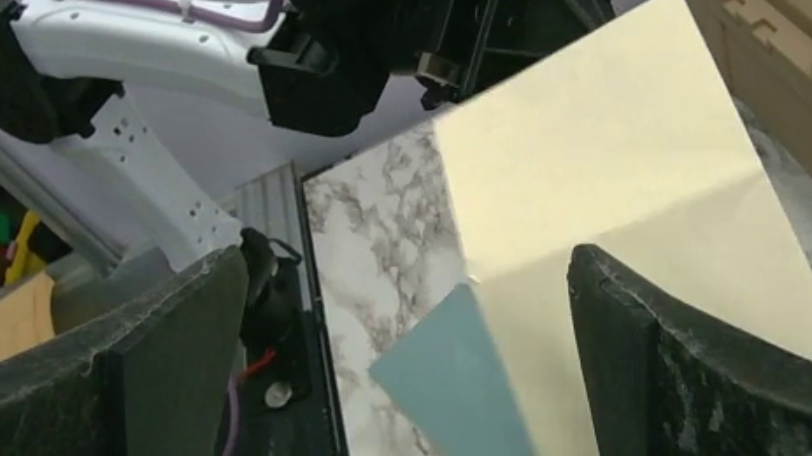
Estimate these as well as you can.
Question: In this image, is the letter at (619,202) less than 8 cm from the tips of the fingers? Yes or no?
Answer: no

